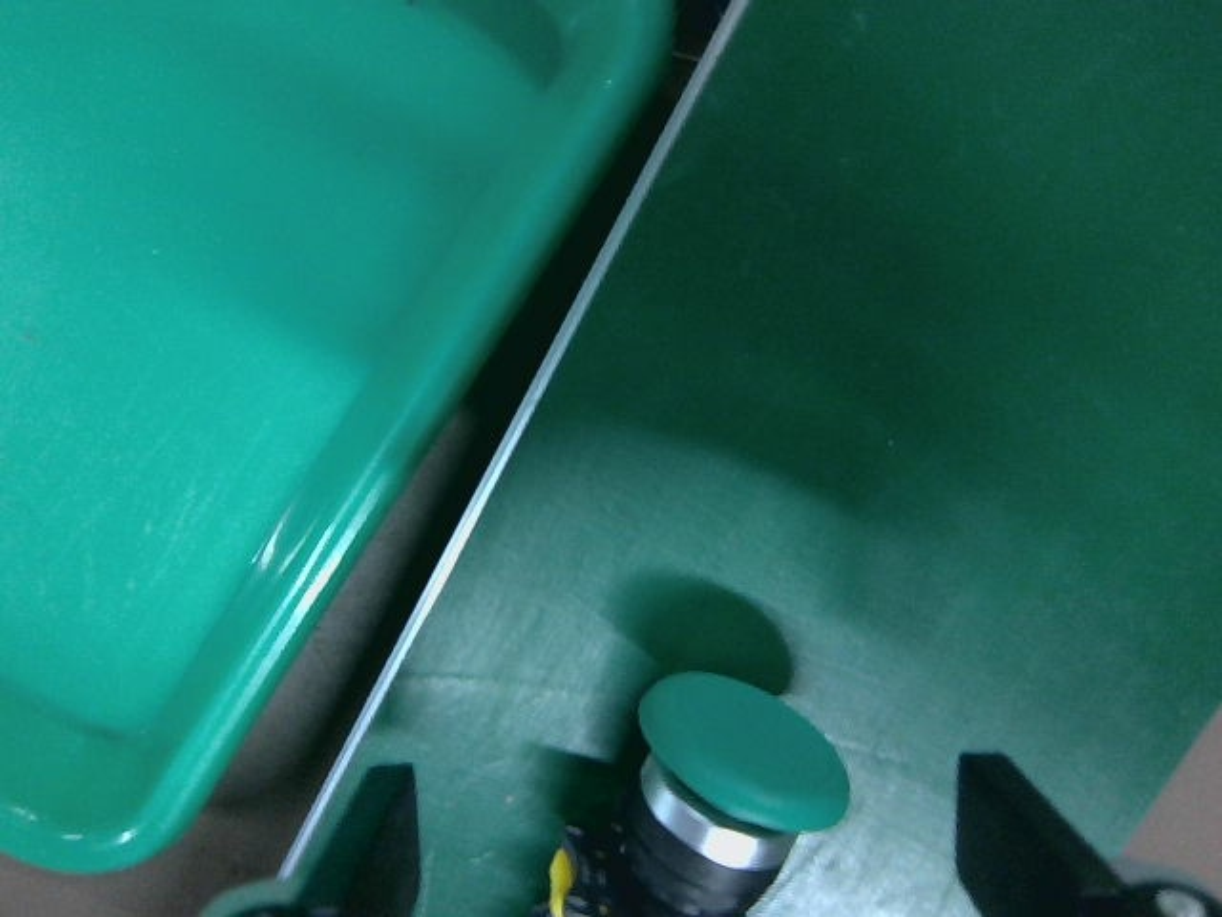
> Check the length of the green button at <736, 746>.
around 1.5 in
